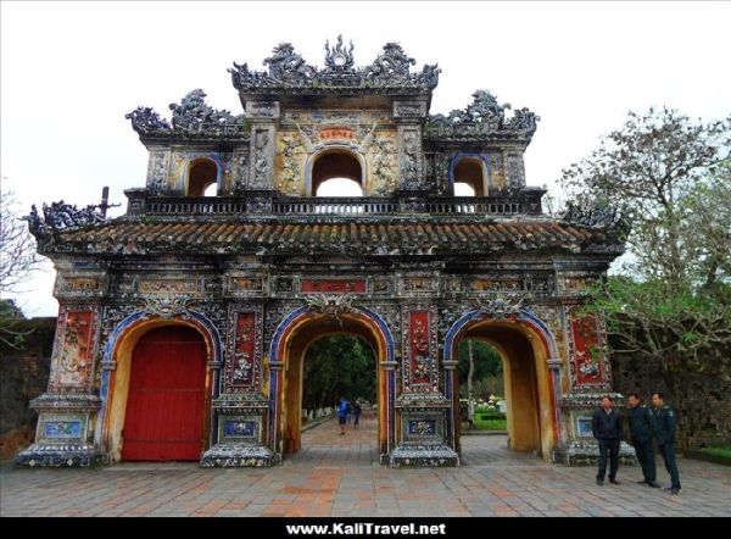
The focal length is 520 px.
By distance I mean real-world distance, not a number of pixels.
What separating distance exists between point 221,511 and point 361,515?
1.73m

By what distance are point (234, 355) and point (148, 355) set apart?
7.54 ft

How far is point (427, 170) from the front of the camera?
13898mm

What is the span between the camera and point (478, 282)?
11422 millimetres

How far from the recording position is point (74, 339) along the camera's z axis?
1086 centimetres

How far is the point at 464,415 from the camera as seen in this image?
2544 centimetres

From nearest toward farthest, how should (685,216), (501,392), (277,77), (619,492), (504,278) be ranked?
(619,492) → (685,216) → (504,278) → (277,77) → (501,392)

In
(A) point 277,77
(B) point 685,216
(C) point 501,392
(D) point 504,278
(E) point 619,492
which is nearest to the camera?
(E) point 619,492

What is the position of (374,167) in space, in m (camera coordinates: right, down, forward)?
(0.24, -2.62, 13.45)

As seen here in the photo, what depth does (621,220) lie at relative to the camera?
11.2m

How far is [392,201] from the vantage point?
42.4 ft

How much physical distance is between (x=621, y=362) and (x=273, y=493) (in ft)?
29.4

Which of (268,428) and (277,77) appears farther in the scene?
(277,77)

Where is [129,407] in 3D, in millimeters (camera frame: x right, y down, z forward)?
(-5115, 3000, 11328)

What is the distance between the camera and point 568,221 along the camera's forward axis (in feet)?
40.6

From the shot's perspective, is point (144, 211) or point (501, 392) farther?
point (501, 392)

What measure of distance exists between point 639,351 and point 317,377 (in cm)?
1903

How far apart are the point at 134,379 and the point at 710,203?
12112 mm

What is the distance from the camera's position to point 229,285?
1111 centimetres

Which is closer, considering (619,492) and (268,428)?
(619,492)

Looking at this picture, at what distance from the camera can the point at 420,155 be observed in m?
13.2

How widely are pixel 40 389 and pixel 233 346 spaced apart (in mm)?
5051

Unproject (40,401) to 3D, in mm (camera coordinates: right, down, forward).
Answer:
(-6423, 2615, 10328)
